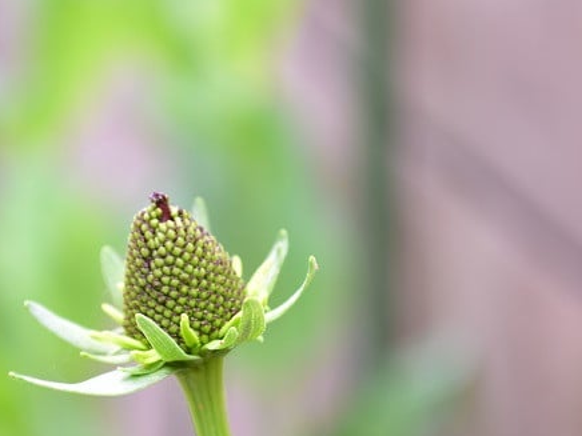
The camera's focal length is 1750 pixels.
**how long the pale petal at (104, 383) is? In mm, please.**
25mm.

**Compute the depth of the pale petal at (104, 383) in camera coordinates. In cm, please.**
26.4cm.

